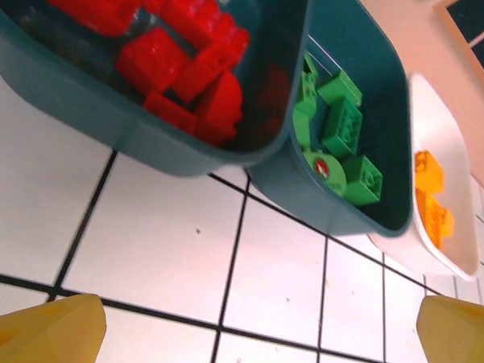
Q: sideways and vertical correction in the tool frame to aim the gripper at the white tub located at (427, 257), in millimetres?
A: Right by 171 mm and down by 127 mm.
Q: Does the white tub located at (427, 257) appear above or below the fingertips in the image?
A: Above.
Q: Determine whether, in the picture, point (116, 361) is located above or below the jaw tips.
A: Below.
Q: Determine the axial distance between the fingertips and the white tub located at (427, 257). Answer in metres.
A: Around 0.191 m.
